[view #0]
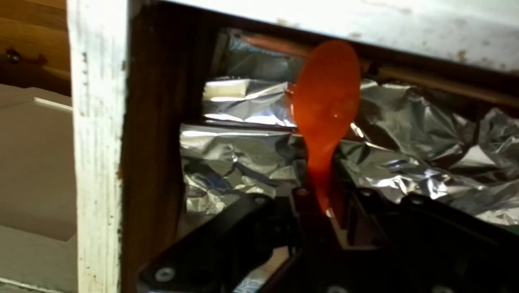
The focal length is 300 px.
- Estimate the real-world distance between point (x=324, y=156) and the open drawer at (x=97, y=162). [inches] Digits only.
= 4.0
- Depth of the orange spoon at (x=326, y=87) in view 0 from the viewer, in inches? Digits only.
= 5.7
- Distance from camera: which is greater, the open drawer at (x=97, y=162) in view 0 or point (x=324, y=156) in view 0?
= point (x=324, y=156) in view 0
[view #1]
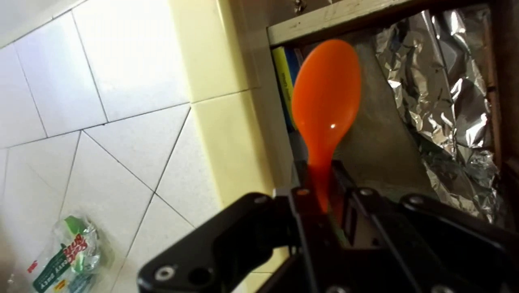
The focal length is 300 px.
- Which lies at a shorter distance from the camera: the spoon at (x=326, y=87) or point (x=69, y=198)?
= spoon at (x=326, y=87)
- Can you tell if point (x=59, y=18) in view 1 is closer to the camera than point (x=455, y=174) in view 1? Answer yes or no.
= yes
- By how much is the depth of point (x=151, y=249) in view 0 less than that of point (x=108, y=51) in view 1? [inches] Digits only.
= 3.7
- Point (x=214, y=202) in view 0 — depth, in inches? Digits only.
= 7.4
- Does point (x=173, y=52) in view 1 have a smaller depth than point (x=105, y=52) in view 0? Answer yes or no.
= no
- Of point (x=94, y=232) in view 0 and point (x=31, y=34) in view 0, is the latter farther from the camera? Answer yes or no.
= yes
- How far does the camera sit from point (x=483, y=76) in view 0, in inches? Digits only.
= 6.0
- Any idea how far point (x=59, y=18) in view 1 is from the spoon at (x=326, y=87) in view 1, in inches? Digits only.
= 11.1
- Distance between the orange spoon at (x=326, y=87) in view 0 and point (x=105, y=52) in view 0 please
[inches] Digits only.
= 3.8
